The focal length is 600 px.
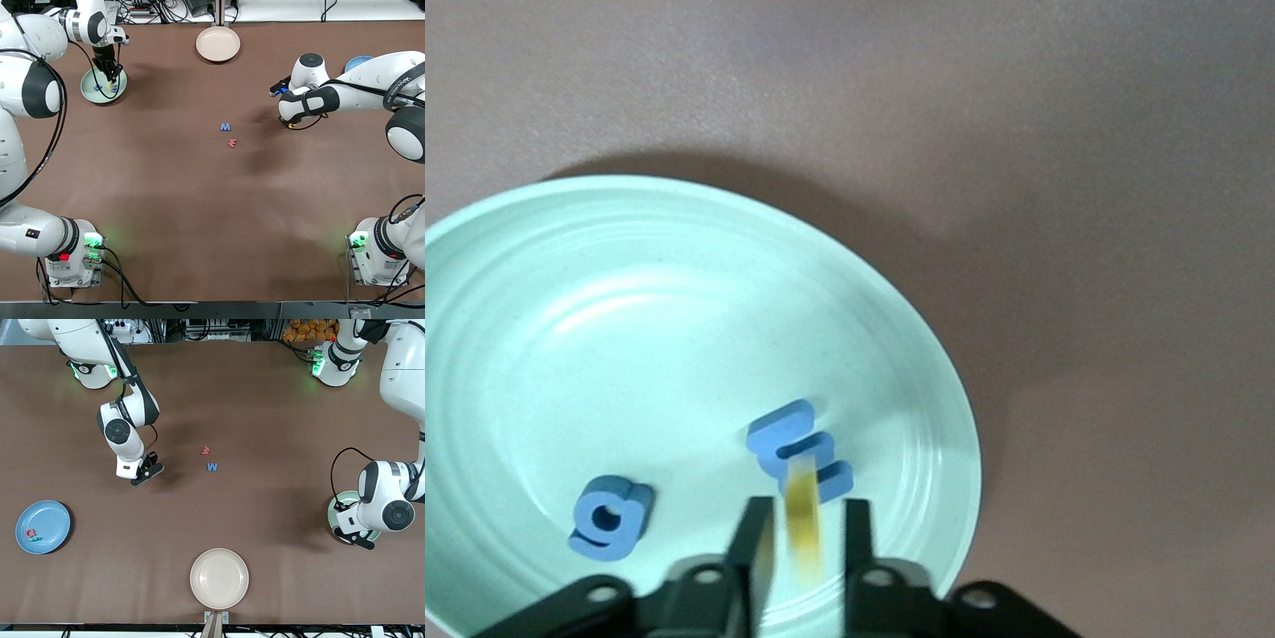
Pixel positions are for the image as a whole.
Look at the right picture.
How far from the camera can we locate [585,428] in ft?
0.652

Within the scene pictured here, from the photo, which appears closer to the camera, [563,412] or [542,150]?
[542,150]

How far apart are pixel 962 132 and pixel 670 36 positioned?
8.3cm

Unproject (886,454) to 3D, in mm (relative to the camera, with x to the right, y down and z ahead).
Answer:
(12, 46, 199)

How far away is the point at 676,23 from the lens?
6.19 inches

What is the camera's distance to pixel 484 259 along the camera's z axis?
0.548 feet

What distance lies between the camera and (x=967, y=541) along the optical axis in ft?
0.623

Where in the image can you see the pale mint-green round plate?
[442,351]

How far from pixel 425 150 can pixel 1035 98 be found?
6.86 inches

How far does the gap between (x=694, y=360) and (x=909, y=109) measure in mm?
101

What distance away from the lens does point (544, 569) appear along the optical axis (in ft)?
0.715

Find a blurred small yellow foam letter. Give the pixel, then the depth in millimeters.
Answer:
[805,514], 158 millimeters

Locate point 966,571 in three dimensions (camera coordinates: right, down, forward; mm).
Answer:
(45, 98, 229)

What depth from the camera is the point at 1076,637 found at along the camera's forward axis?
99mm

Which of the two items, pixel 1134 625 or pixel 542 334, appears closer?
pixel 542 334

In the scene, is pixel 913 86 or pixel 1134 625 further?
pixel 1134 625

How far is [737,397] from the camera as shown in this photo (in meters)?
0.194

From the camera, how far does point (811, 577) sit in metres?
0.202

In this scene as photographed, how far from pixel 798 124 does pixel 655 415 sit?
105 millimetres
